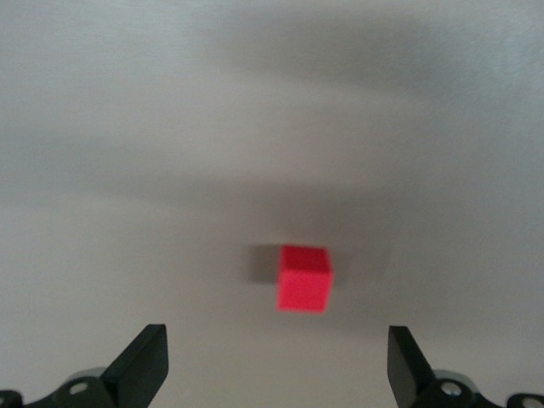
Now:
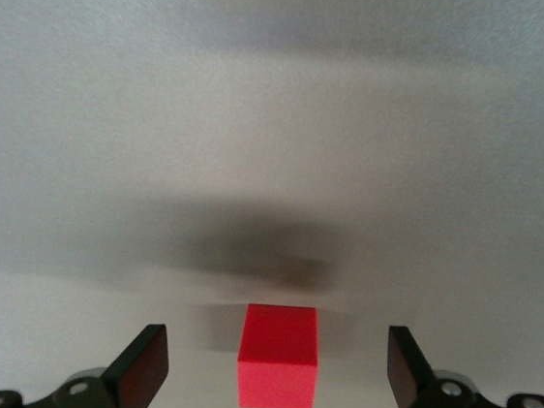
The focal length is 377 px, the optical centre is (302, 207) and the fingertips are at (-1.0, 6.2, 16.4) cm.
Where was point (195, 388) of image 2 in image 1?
[230, 317]
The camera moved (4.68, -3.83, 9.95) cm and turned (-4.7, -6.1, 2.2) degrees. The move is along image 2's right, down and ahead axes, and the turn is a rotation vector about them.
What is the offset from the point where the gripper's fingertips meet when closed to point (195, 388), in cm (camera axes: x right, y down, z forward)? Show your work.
Same point in image 1: (230, 317)
Lens distortion: small
Corrected for the turn = (230, 317) rotated by (4.7, 6.1, -2.2) degrees = (275, 285)
Shift in y = 285 - 388 = -103 px
Pixels from centre = 285 - 207 = 78 px
Depth = (focal length * move down - pixels from centre * move ahead) / shift = (377 * (-3.83) - 78 * 9.95) / (-103) = (-1443.91 - 776.1) / (-103) = -2220.01 / (-103) = 21.6 cm
Right of the camera = (x - centre x) * depth / focal length = (195 - 302) * 21.6 / 377 = -6.1 cm
Down from the camera = (y - centre y) * depth / focal length = (388 - 207) * 21.6 / 377 = 10.4 cm
From the fingertips = (right, down, depth) - fingertips = (-6.1, 10.4, 21.6) - (-1.0, 6.2, 16.4) = (-5.1, 4.2, 5.2) cm
Would closing now pinch that exact spot? no
